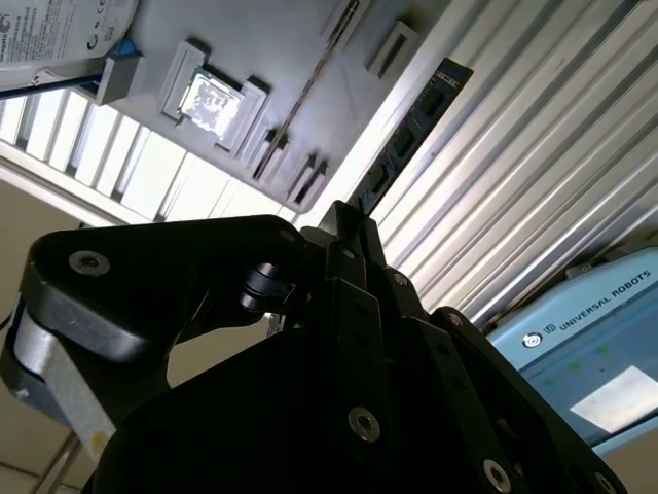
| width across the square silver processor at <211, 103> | 37 mm |
